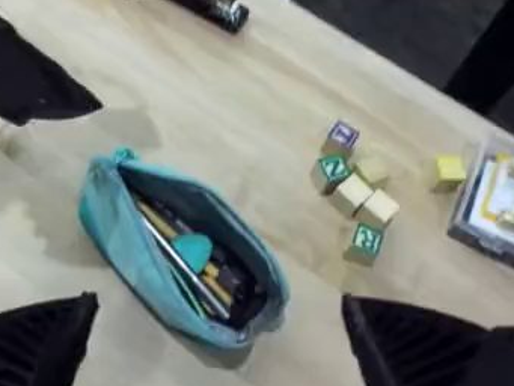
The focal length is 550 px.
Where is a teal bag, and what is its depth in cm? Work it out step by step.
Position in the image: (110, 217)
Opposite edges: (98, 159), (259, 332)
Apparent size = √((259 - 98)² + (332 - 159)²) = 236 px
Actual size ≈ 21.7 cm
Depth = focal length × actual size / apparent size = 550 × 21.7 / 236 = 50.6 cm
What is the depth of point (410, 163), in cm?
64.7
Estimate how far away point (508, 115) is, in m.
1.862
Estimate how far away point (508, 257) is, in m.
0.593
